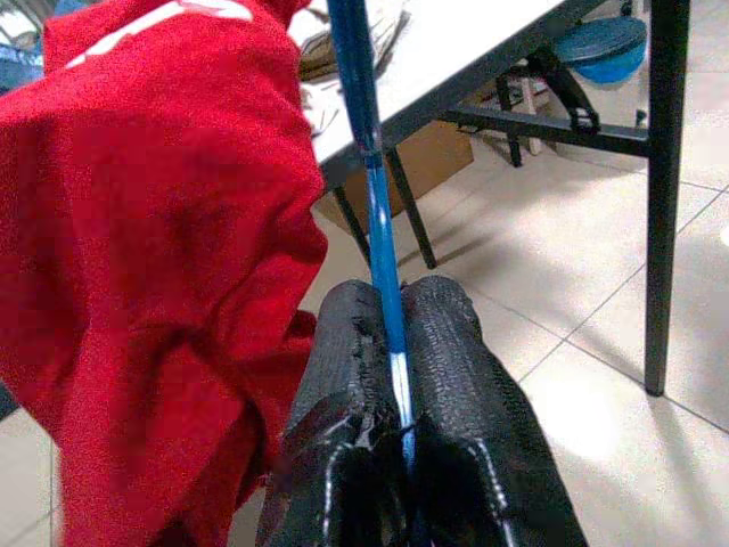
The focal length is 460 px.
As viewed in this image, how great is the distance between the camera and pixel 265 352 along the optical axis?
0.586ft

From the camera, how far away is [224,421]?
0.560 ft

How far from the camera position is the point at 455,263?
4.066 ft

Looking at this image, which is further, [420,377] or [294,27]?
[294,27]

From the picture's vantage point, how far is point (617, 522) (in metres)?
0.694

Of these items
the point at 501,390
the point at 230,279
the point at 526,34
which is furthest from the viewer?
the point at 526,34

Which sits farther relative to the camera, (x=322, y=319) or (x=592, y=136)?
(x=592, y=136)

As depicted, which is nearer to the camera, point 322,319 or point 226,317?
point 322,319

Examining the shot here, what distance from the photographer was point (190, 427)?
163mm

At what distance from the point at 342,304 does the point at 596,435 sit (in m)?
0.874

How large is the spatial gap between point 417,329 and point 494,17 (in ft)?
0.927

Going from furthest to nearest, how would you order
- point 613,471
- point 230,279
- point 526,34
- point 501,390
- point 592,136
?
point 613,471 → point 592,136 → point 526,34 → point 230,279 → point 501,390

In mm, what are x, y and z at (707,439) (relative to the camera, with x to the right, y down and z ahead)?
(555, 280, 742)

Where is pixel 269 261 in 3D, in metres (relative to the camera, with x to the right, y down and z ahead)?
(-0.036, -0.002, 0.174)

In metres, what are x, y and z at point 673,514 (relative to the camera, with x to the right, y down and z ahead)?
(0.462, 0.371, 0.685)

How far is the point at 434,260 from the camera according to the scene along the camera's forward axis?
1.272 metres

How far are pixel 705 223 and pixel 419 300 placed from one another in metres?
1.246

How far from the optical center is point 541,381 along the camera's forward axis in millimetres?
900

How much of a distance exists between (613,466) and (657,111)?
567mm

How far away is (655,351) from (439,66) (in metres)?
0.692

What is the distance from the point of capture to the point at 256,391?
0.596 ft

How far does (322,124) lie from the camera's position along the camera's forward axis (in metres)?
0.252
